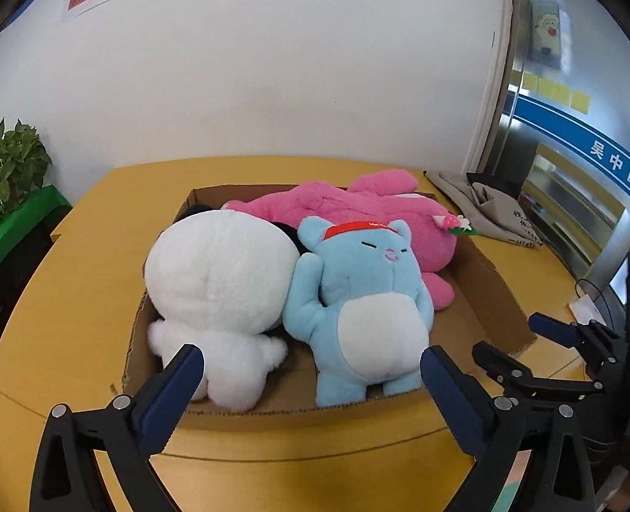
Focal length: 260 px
What's the range from the camera to the white toy near (220, 282), in centimeters?
~19.7 centimetres
What's the range from the camera to the pink toy near (358, 205), in centimeters?
~34.8 centimetres
What's the range from the camera to the box near (493, 291), in centimeters?
~32.1 centimetres
